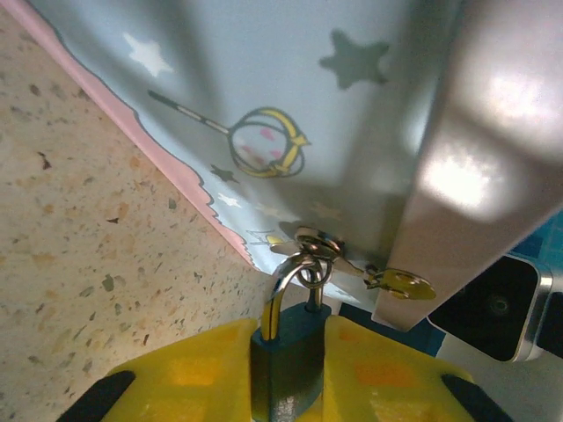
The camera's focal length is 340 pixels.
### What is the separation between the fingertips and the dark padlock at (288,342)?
1.3 centimetres

